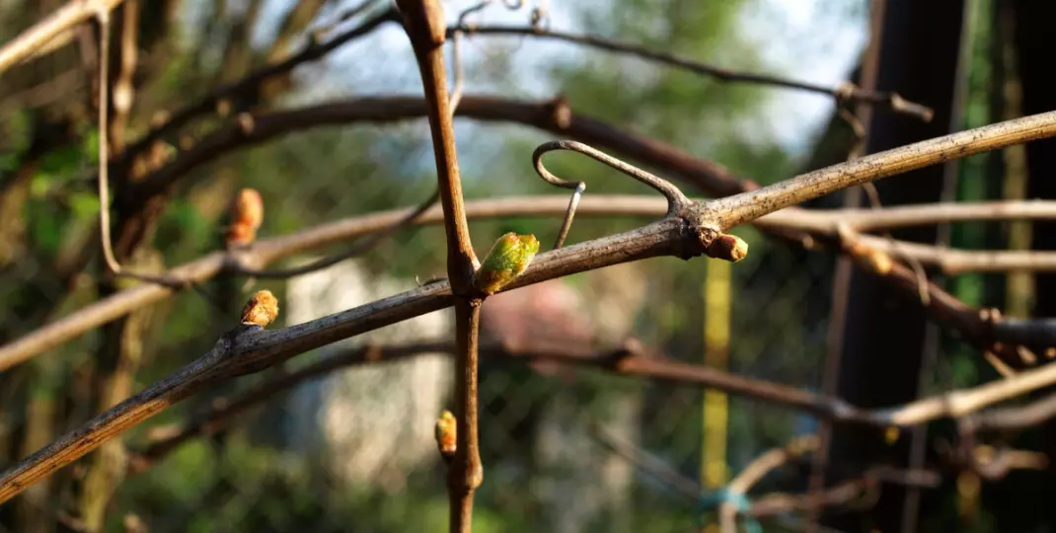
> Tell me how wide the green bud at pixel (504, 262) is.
Around 0.007 m across.
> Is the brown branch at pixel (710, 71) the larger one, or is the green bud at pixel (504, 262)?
The brown branch is the bigger object.
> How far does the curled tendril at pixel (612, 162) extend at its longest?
I make the curled tendril at pixel (612, 162) about 0.030 m.
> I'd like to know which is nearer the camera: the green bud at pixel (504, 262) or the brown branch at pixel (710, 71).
I'd say the green bud.
